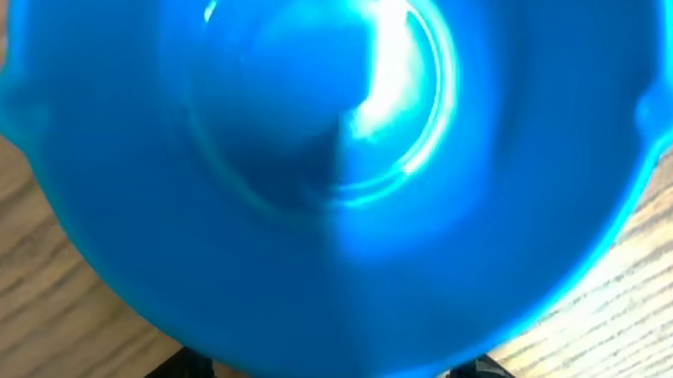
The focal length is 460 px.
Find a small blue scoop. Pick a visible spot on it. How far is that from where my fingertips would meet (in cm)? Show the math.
Where the fingertips would meet: at (335, 368), depth ~ 9.5 cm
Small blue scoop: at (339, 150), depth ~ 10.7 cm
Forward = object depth - fingertip depth = 10.7 - 9.5 = 1.2 cm
Right of the fingertips ~ 0.1 cm
Down from the fingertips ~ -4.7 cm
Straight-line distance = sqrt(forward**2 + right**2 + down**2) = sqrt(1.2**2 + 0.1**2 + (-4.7)**2) = 4.9 cm
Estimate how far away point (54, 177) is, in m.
0.067
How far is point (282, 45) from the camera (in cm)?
10.1
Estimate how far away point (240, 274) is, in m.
0.088
